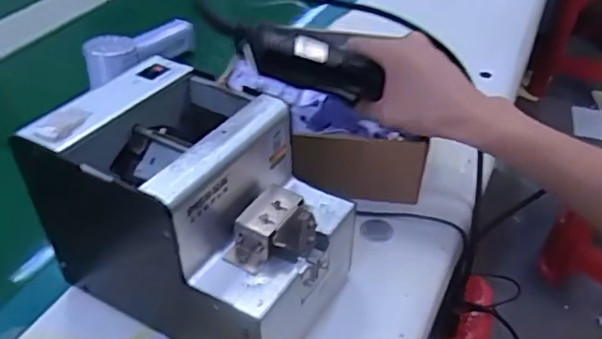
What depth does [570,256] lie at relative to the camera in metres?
1.440

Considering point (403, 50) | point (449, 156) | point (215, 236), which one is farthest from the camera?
point (449, 156)

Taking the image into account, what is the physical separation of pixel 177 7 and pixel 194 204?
0.896 metres

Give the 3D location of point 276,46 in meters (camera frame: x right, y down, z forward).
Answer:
(-0.017, -0.096, 0.463)

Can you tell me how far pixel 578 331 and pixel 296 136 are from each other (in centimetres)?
117.0

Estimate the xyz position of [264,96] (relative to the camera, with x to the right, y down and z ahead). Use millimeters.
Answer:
(-23, -48, 393)

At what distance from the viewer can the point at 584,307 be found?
137.4 cm

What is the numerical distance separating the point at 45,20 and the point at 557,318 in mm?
1264

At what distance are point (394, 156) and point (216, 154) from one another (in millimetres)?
201

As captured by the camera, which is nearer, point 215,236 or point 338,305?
point 215,236

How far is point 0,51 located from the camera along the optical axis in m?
0.842

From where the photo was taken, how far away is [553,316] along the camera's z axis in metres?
1.366

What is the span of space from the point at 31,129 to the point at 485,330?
0.641 meters

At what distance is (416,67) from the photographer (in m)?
0.483

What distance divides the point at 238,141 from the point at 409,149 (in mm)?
185

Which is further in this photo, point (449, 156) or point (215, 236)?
point (449, 156)

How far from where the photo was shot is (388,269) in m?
0.468

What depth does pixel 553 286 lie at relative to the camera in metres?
1.419

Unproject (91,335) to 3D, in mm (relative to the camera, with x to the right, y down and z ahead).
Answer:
(-149, 121, 420)

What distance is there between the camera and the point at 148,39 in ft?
2.310

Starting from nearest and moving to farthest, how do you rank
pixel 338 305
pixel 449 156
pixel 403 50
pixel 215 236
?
pixel 215 236
pixel 338 305
pixel 403 50
pixel 449 156

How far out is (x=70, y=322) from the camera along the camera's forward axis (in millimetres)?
427

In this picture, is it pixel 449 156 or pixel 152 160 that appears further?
pixel 449 156
